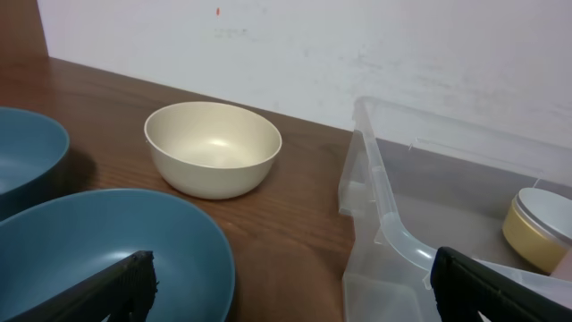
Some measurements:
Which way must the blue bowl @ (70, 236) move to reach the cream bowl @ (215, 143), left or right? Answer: right
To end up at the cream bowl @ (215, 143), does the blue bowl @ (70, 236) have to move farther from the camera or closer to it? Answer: farther
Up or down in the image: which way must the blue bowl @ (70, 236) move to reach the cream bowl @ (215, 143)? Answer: up
